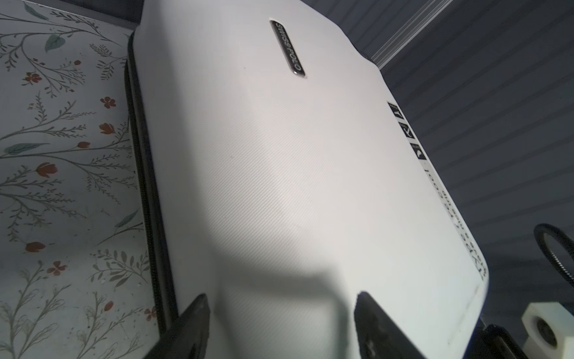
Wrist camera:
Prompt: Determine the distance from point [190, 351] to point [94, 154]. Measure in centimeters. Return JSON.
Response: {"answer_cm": 27.6}

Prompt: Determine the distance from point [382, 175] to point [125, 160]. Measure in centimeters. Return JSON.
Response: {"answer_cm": 29.3}

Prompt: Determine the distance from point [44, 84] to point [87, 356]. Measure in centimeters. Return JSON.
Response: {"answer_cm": 28.2}

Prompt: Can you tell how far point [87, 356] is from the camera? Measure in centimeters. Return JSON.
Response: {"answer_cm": 18.8}

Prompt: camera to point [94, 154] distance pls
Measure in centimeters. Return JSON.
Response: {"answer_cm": 25.2}

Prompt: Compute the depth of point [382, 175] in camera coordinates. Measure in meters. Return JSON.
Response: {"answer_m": 0.171}

